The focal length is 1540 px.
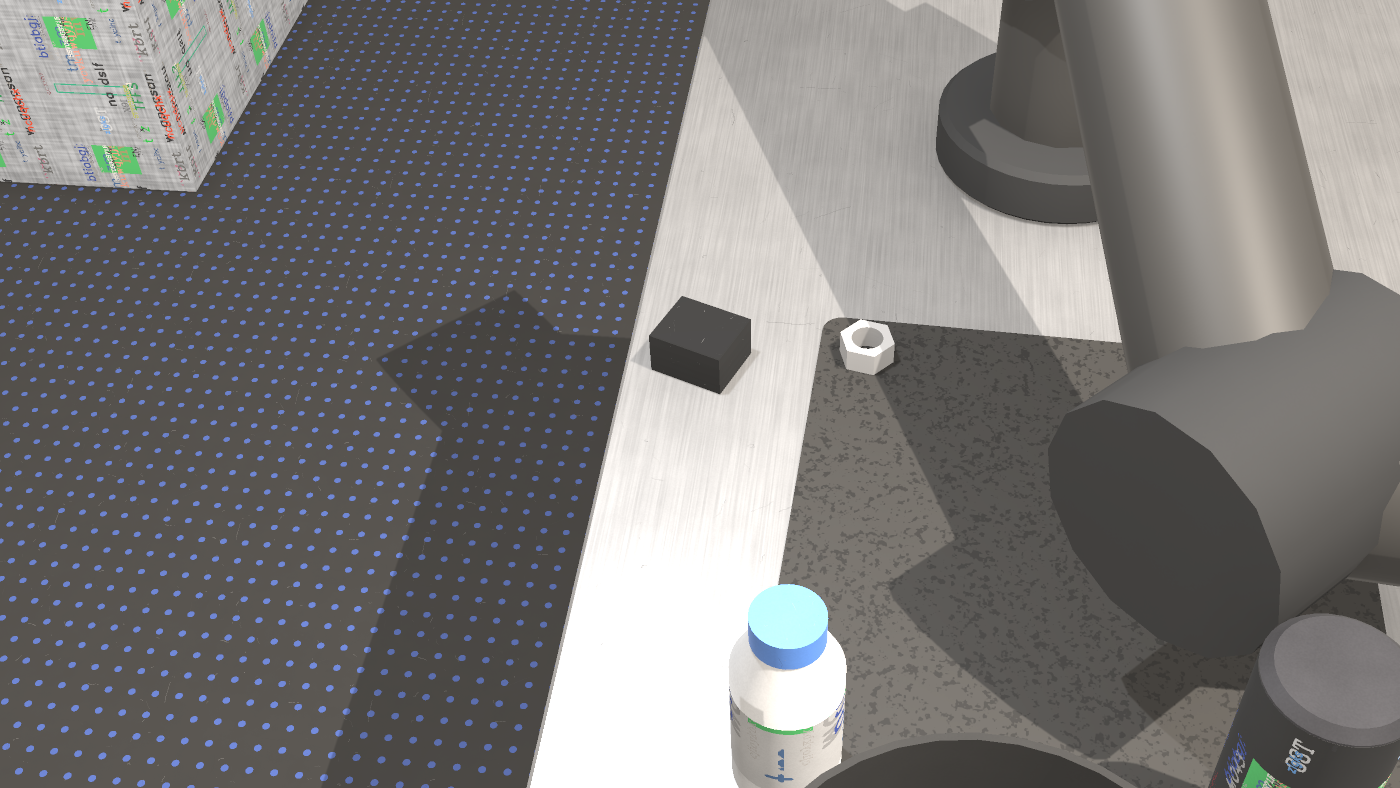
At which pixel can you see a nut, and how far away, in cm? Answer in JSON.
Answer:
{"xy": [867, 338], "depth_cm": 82.1}

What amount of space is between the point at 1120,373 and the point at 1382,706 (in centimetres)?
32.3

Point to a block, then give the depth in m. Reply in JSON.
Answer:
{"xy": [700, 344], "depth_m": 0.794}

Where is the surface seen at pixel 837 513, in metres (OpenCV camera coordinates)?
(0.066, 0.058, 0.742)

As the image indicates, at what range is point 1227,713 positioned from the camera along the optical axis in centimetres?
65.6

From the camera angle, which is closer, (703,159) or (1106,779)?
(1106,779)

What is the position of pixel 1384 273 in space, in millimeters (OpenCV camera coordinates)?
(380, -67, 854)

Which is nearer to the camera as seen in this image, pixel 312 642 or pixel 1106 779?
pixel 1106 779

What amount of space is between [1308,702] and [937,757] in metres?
0.13

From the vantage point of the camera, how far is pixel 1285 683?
1.668ft

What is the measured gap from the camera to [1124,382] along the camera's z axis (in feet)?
1.90

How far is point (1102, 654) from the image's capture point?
26.75 inches

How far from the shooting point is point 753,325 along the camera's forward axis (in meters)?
0.84

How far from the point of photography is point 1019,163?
2.883ft

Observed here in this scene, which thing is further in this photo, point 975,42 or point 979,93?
point 975,42

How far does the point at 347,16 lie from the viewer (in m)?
2.54

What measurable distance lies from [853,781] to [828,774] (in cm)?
1.5

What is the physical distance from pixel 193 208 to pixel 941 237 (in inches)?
61.65

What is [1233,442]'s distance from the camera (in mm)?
532
